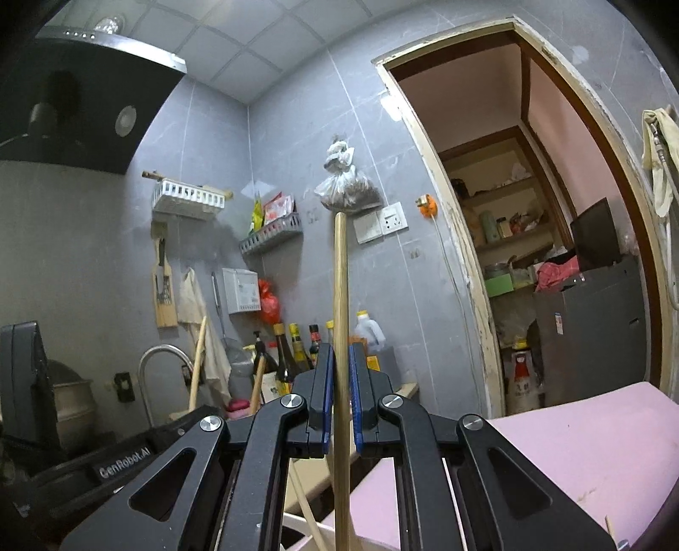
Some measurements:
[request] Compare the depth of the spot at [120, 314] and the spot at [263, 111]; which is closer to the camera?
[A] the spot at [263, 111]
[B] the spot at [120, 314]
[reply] [B]
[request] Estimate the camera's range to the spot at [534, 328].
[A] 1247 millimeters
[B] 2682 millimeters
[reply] [A]
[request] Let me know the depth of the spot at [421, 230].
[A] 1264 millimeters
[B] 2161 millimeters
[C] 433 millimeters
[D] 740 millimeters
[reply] [D]
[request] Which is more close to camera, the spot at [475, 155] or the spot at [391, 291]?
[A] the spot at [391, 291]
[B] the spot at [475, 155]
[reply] [A]
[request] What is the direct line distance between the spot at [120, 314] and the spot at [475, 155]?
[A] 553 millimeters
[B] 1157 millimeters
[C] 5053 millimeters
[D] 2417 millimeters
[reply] [D]
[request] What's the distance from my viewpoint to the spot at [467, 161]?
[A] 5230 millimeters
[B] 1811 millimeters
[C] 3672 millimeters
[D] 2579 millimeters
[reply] [B]
